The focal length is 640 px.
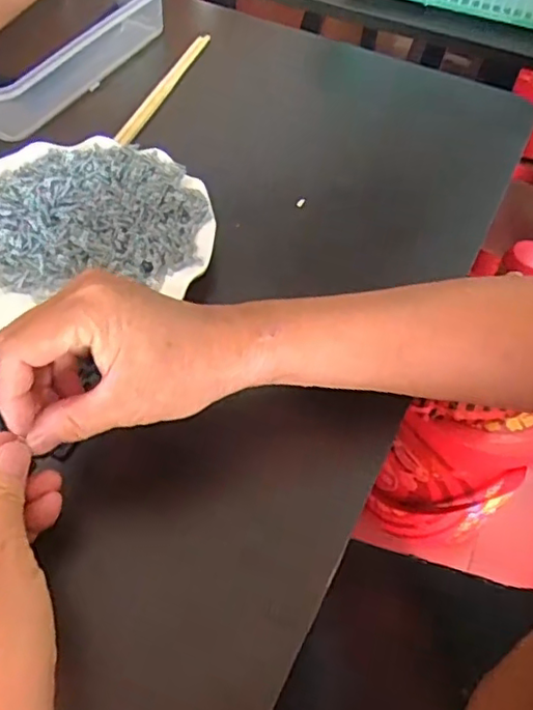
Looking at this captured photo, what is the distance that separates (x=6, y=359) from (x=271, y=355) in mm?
122

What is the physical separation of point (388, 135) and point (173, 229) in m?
0.35

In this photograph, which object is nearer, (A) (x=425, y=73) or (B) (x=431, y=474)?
(A) (x=425, y=73)

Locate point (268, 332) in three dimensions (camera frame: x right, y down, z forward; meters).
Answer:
(0.001, -0.012, 0.314)

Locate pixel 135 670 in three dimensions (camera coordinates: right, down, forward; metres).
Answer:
(-0.064, 0.152, 0.323)

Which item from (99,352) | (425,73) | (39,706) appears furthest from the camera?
(425,73)

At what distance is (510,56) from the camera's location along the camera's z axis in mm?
639

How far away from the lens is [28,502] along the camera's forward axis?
0.30 metres

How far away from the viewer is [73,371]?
0.33m

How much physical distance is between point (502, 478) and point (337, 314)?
651mm

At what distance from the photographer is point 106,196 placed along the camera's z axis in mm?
438

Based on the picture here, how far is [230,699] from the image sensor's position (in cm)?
31.4

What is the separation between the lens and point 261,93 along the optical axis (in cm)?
70.3

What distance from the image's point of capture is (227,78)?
0.71 meters

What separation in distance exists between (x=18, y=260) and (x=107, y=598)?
222 millimetres

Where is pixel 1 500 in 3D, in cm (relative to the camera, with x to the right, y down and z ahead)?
(-11.7, 6.3, 28.2)

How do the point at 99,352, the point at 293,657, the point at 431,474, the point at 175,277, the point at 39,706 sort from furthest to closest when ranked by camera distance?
the point at 431,474 > the point at 175,277 > the point at 293,657 > the point at 99,352 > the point at 39,706

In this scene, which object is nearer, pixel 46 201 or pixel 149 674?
pixel 149 674

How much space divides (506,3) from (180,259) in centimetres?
46.6

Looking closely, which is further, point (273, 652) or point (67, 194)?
point (67, 194)

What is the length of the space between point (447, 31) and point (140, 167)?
15.47 inches

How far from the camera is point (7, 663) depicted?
0.24 metres

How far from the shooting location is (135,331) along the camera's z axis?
0.29m
